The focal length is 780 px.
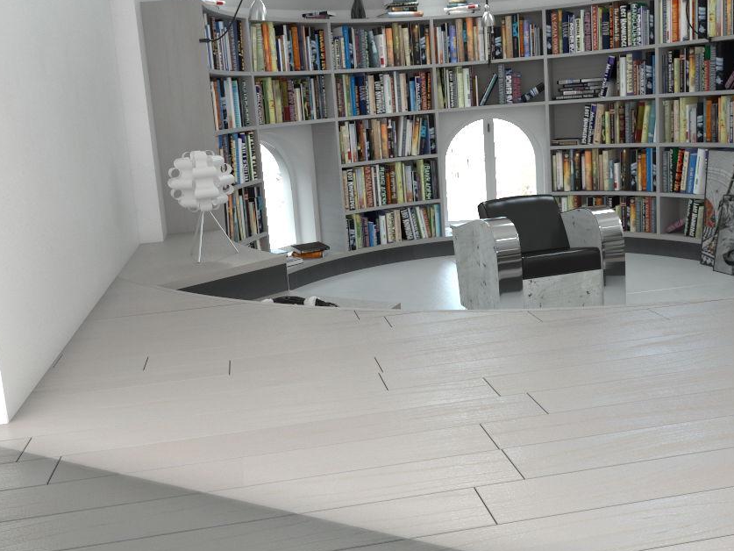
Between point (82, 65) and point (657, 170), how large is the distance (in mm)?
4523

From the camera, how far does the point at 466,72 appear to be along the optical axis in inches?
259

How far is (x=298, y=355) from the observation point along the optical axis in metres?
2.24

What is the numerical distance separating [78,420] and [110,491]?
0.42 m

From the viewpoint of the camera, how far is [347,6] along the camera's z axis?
648 cm

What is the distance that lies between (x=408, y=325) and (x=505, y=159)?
3081cm

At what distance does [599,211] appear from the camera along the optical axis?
15.3 ft

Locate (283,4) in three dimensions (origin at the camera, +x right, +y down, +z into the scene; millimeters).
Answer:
(-665, -2160, 6111)

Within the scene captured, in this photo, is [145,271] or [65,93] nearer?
[65,93]

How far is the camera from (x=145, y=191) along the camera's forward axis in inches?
172

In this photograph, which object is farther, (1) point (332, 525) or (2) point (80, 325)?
(2) point (80, 325)

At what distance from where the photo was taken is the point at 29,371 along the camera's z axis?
2.11m

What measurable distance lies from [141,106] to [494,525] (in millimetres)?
3575

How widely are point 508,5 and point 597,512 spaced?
6.11 metres

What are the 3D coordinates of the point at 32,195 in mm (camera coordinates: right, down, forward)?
(-990, -238, 2296)

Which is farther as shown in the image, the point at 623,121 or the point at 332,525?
the point at 623,121

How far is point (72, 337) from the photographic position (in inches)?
103

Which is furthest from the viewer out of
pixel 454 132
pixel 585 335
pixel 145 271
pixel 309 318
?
pixel 454 132

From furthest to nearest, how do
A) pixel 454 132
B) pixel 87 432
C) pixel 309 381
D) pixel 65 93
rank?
1. pixel 454 132
2. pixel 65 93
3. pixel 309 381
4. pixel 87 432

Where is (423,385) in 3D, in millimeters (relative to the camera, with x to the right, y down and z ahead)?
(139, 273, 1946)

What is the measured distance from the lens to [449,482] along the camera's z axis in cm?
146

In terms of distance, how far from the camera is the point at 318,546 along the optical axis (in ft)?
4.21

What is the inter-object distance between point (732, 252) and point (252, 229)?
3411 mm
